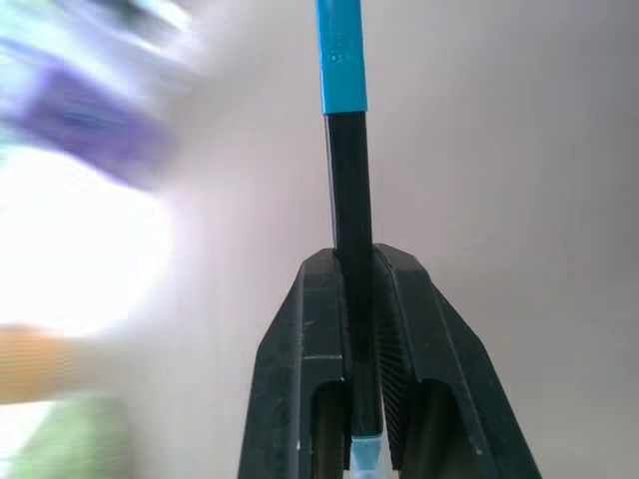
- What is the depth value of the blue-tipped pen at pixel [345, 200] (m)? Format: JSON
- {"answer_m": 0.085}
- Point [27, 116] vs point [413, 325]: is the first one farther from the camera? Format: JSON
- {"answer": true}
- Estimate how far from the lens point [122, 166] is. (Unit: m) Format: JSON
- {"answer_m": 0.334}
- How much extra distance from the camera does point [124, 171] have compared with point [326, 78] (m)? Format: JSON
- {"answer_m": 0.246}
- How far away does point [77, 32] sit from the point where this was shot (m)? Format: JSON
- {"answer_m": 0.333}
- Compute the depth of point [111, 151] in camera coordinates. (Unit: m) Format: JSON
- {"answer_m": 0.335}
